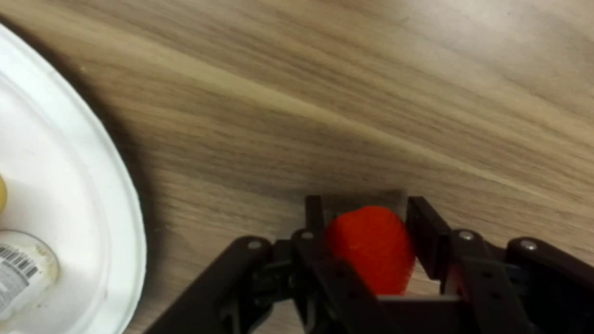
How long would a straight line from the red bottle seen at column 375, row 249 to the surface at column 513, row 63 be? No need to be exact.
10 centimeters.
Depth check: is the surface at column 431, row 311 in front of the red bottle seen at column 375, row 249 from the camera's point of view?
Yes.
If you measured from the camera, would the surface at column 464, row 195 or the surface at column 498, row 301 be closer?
The surface at column 498, row 301.
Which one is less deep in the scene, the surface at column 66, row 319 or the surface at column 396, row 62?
The surface at column 396, row 62.
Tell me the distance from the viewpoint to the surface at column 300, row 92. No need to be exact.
16 centimeters.
